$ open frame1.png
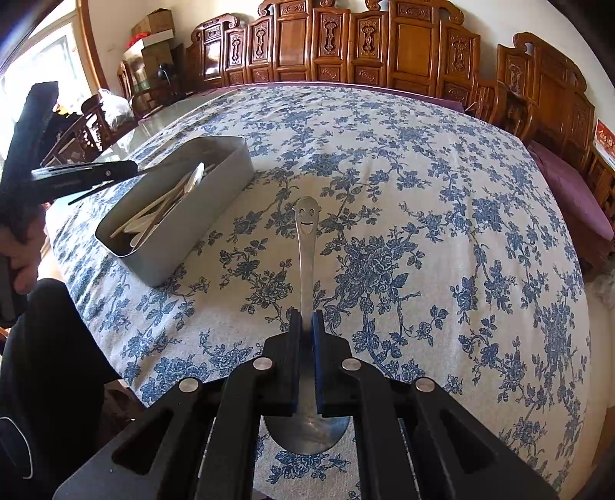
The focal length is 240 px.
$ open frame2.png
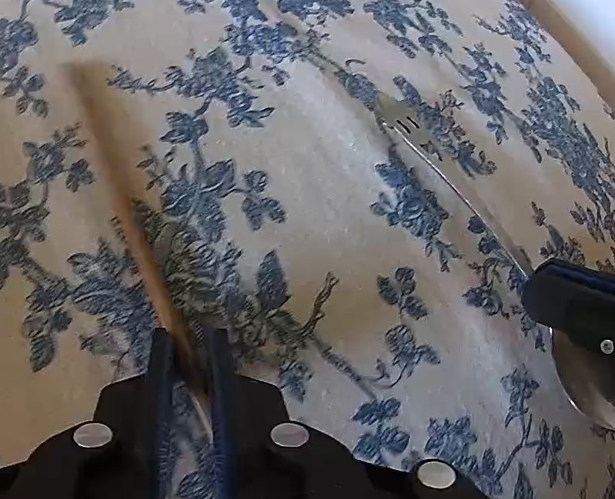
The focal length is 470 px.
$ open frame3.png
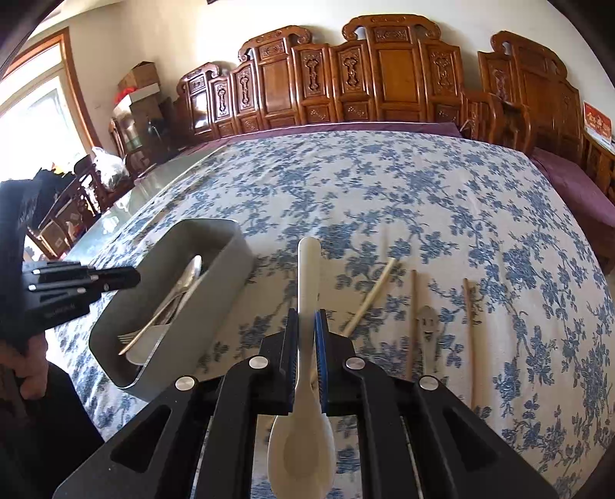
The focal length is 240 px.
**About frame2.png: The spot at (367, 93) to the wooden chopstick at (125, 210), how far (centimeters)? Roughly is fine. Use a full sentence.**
The real-world distance between the spot at (367, 93) and the wooden chopstick at (125, 210) is approximately 12 centimeters.

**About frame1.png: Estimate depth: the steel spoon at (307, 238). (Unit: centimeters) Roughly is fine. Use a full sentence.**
The camera sees the steel spoon at (307, 238) at a depth of 14 centimeters.

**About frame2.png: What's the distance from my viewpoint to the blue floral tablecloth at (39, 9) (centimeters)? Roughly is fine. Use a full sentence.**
The camera is separated from the blue floral tablecloth at (39, 9) by 17 centimeters.

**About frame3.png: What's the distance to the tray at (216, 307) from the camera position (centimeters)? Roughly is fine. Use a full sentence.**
The range from the camera to the tray at (216, 307) is 21 centimeters.

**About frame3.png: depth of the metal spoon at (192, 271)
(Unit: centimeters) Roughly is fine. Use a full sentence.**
Seen from the camera, the metal spoon at (192, 271) lies at a depth of 26 centimeters.

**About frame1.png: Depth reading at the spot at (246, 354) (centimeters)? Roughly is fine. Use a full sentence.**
As far as I can tell, the spot at (246, 354) is 17 centimeters from the camera.

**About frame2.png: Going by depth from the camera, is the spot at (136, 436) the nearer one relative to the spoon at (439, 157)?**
yes

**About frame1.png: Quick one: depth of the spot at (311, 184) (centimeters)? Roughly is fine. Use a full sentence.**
Seen from the camera, the spot at (311, 184) lies at a depth of 28 centimeters.

